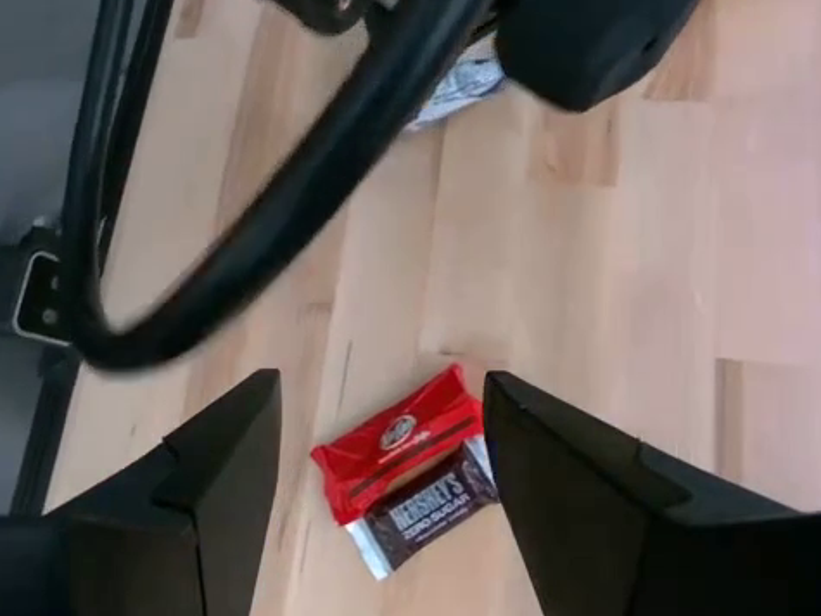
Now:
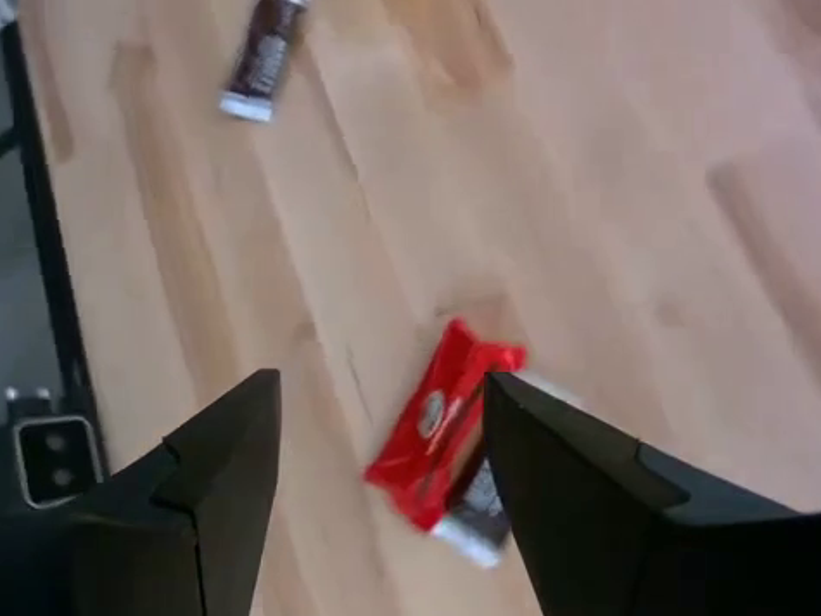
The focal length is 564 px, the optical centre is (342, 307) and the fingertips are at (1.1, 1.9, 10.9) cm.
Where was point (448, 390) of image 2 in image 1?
[422, 420]
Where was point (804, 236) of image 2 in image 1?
[767, 448]
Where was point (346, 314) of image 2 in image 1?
[365, 311]
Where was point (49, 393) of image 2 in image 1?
[65, 231]
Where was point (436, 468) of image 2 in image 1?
[379, 477]
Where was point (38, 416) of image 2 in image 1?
[54, 252]
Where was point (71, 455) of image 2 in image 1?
[65, 301]
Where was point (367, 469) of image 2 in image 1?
[317, 447]
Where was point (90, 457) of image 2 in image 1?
[79, 310]
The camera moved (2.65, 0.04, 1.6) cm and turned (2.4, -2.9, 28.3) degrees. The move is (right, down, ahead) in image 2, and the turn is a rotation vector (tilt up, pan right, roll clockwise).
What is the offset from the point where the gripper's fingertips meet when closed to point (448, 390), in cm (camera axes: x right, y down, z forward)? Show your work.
Match in image 1: (422, 420)
Lens distortion: small
Without the rotation = (422, 420) rotated by (-2.4, 2.9, -28.3) degrees = (502, 386)
Disparity in x = 502 - 448 = 54 px
Pixels from centre = 502 - 342 = 160 px
Depth = (focal length · move right - pixels from centre · move ahead) / disparity = (564 · 2.65 - 160 · 1.6) / 54 = (1494.6 - 256) / 54 = 1238.6 / 54 = 22.9 cm
Right of the camera = (x - centre x) · depth / focal length = (448 - 342) · 22.9 / 564 = 4.3 cm
Down from the camera = (y - centre y) · depth / focal length = (390 - 307) · 22.9 / 564 = 3.4 cm
Offset = (right, down, depth) - fingertips = (4.3, 3.4, 22.9) - (1.1, 1.9, 10.9) = (3.2, 1.5, 12.0) cm
Would the fingertips close on that exact spot? no
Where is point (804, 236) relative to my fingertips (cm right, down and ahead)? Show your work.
Match in image 1: (767, 448)
Lens distortion: small
Without the rotation = (767, 448) rotated by (-2.4, 2.9, -28.3) degrees = (837, 242)
Disparity in x = 837 - 804 = 33 px
Pixels from centre = 837 - 342 = 495 px
Depth = (focal length · move right - pixels from centre · move ahead) / disparity = (564 · 2.65 - 495 · 1.6) / 33 = (1494.6 - 792) / 33 = 702.6 / 33 = 21.3 cm
Right of the camera ≈ 17.8 cm
Down from the camera ≈ -2.7 cm
Offset = (right, down, depth) - fingertips = (17.8, -2.7, 21.3) - (1.1, 1.9, 10.9) = (16.7, -4.6, 10.4) cm
Would the fingertips close on that exact spot? no
